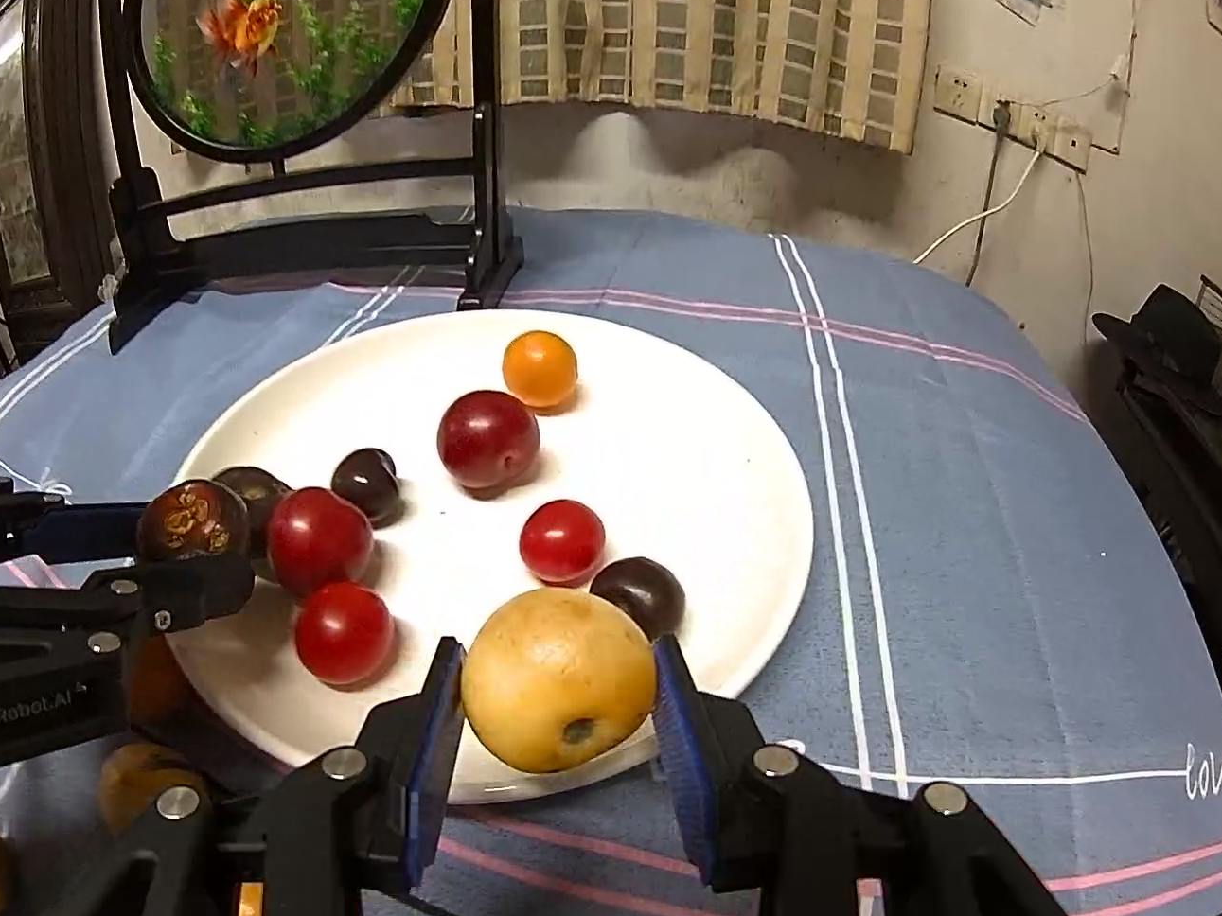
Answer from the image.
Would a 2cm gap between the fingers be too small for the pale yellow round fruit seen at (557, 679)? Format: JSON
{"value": true}
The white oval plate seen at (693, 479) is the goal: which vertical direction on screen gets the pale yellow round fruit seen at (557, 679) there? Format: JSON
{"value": "up"}
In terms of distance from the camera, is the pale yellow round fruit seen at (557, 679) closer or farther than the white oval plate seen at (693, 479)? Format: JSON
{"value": "closer"}
